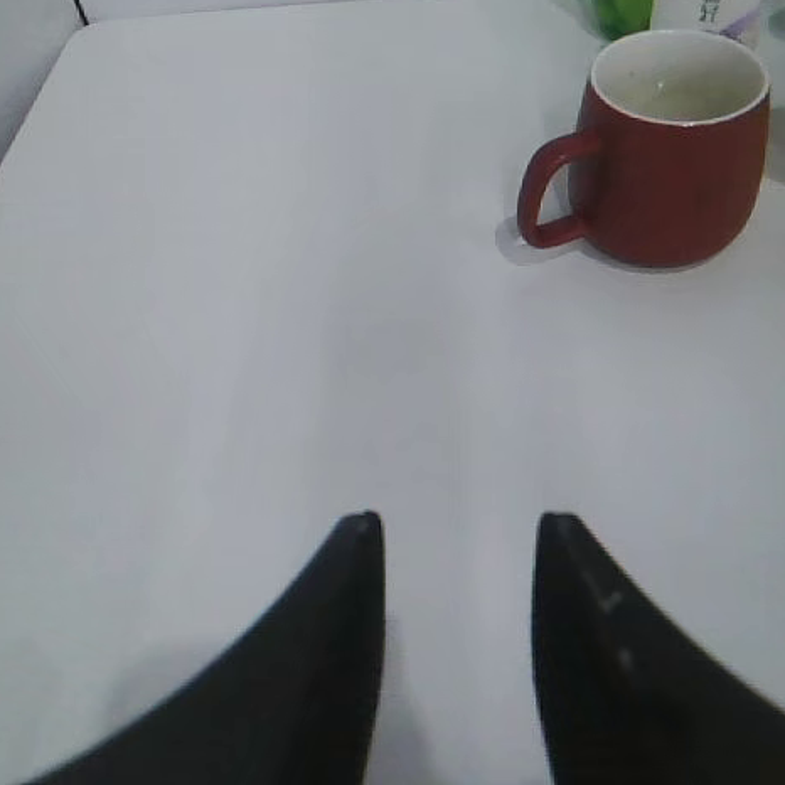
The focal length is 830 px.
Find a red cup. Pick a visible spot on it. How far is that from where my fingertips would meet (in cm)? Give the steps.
Where the fingertips would meet: pixel (451, 571), depth ≈ 12.0 cm
Red cup: pixel (666, 149), depth ≈ 34.9 cm
Forward = object depth - fingertip depth = 34.9 - 12.0 = 22.9 cm
Right of the fingertips ≈ 9.4 cm
Down from the fingertips ≈ -11.7 cm
Distance = √(forward² + right² + down²) = √(22.9² + 9.4² + (-11.7)²) = 27.4 cm
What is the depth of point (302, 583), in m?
0.096
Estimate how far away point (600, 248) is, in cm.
40.3
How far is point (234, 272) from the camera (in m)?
0.417
